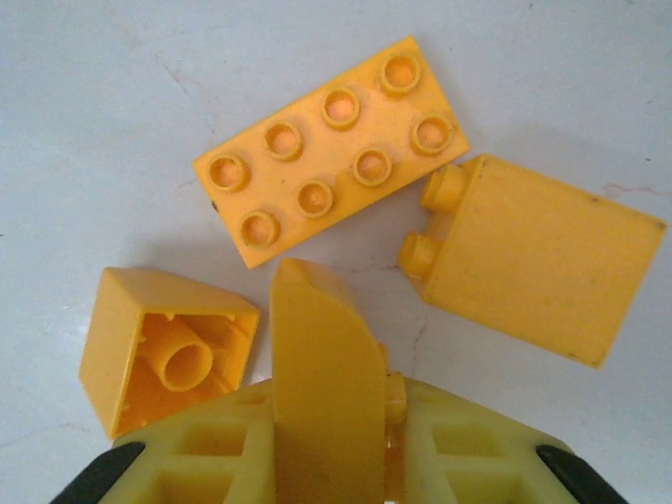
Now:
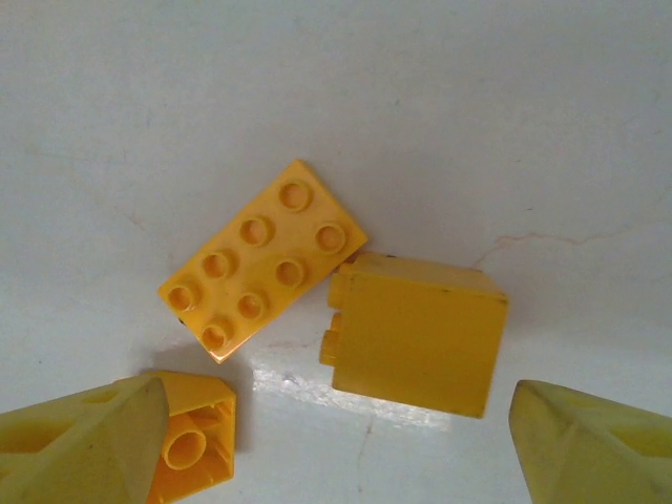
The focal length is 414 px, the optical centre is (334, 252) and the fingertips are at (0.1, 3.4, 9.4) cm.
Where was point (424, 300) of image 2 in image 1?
[568, 206]
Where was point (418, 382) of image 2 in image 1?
[534, 309]
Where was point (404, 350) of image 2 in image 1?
[528, 265]
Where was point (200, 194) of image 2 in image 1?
[271, 59]
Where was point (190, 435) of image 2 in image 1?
[195, 349]
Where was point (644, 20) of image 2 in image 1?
out of view
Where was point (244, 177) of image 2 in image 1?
[332, 49]
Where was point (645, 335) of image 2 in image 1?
out of view
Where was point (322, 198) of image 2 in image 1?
[432, 85]
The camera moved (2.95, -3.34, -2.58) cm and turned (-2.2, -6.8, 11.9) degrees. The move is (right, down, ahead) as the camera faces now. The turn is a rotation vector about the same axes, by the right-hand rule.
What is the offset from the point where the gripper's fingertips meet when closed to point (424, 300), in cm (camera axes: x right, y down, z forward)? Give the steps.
In image 1: (568, 206)
Lens distortion: small
Corrected for the turn = (568, 206) rotated by (2.2, 6.8, -11.9) degrees = (622, 129)
Parallax in x = 622 - 424 = 198 px
Pixels from centre = 622 - 334 = 288 px
Depth = (focal length * move right - pixels from centre * move ahead) / parallax = (414 * 2.95 - 288 * (-2.58)) / 198 = (1221.3 - (-743.04)) / 198 = 1964.34 / 198 = 9.9 cm
Right of the camera = (x - centre x) * depth / focal length = (424 - 334) * 9.9 / 414 = 2.2 cm
Down from the camera = (y - centre y) * depth / focal length = (300 - 252) * 9.9 / 414 = 1.1 cm
Offset = (right, down, depth) - fingertips = (2.2, 1.1, 9.9) - (0.1, 3.4, 9.4) = (2.1, -2.3, 0.5) cm
Between the fingers? maybe
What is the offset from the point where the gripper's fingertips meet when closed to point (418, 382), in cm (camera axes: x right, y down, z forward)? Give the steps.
In image 1: (534, 309)
Lens distortion: small
Corrected for the turn = (534, 309) rotated by (2.2, 6.8, -11.9) degrees = (604, 246)
Parallax in x = 604 - 418 = 186 px
Pixels from centre = 604 - 334 = 270 px
Depth = (focal length * move right - pixels from centre * move ahead) / parallax = (414 * 2.95 - 270 * (-2.58)) / 186 = (1221.3 - (-696.6)) / 186 = 1917.9 / 186 = 10.3 cm
Right of the camera = (x - centre x) * depth / focal length = (418 - 334) * 10.3 / 414 = 2.1 cm
Down from the camera = (y - centre y) * depth / focal length = (382 - 252) * 10.3 / 414 = 3.2 cm
Offset = (right, down, depth) - fingertips = (2.1, 3.2, 10.3) - (0.1, 3.4, 9.4) = (2.0, -0.2, 0.9) cm
Between the fingers? maybe
